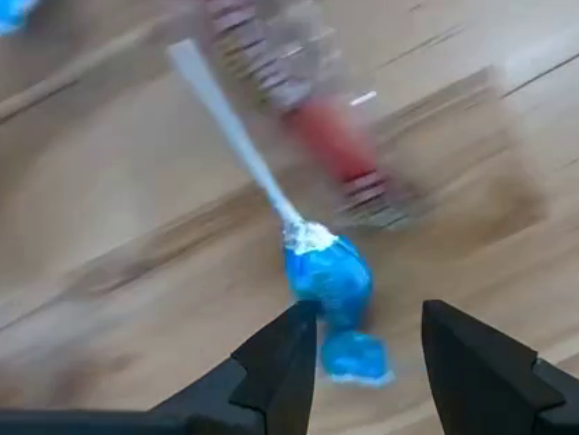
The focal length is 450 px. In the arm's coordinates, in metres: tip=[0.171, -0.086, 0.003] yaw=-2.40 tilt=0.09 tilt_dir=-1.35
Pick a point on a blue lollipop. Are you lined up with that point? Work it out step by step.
Blue lollipop: pixel (331, 279)
Going straight down, the gripper lands at: (371, 306)
Error right in the image ≈ -0.011 m
Error up in the image ≈ 0.010 m
Image right, in the arm's axes = (cos(yaw), sin(yaw)) = (cos(-2.40), sin(-2.40)) = (-0.737, -0.675)
Image up, in the arm's axes = (-sin(yaw), cos(yaw)) = (0.675, -0.737)
Move = error right * image right + error up * image up = -0.011 * (-0.737, -0.675) + 0.010 * (0.675, -0.737) = (0.015, 0.000) m
Goal = tip + move = (0.171, -0.086) + (0.015, 0.000) = (0.186, -0.086) m
Length of the move = sqrt(0.015^2 + 0.000^2) = 0.015 m
Lined up (within 0.02 m)? 0.015 < 0.02, so yes
